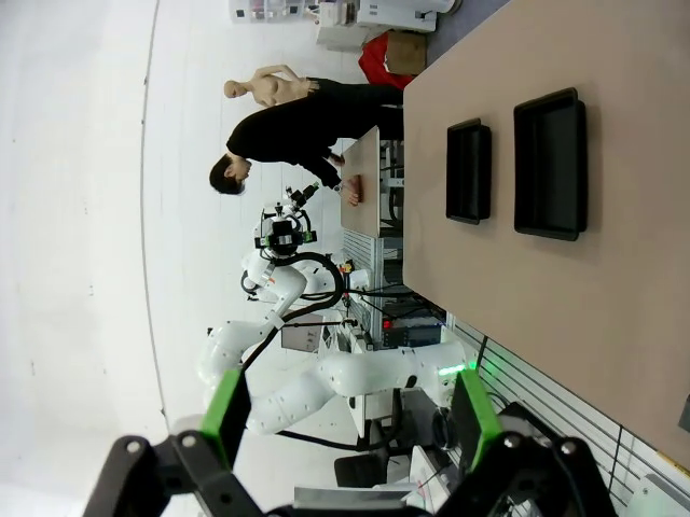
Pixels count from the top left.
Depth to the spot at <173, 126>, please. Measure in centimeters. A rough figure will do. Depth: 311 cm.
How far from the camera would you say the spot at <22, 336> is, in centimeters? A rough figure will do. About 290 cm.
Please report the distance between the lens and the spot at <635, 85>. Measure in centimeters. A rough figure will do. Its depth is about 30 cm.
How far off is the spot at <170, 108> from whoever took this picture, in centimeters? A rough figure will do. I'd estimate 308 cm.
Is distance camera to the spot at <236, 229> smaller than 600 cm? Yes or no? Yes
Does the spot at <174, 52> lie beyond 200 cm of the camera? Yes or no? Yes
